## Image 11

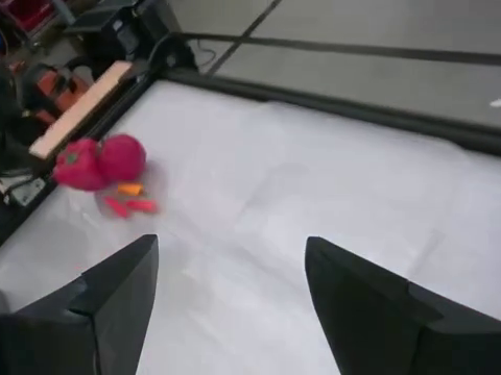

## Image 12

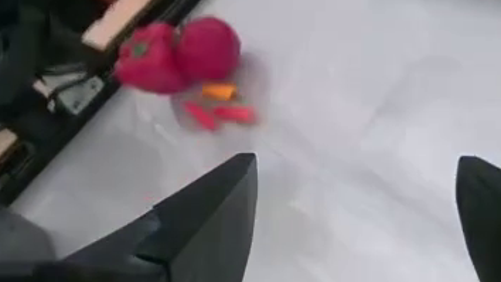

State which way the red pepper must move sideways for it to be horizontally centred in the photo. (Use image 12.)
right

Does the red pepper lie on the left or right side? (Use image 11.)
left

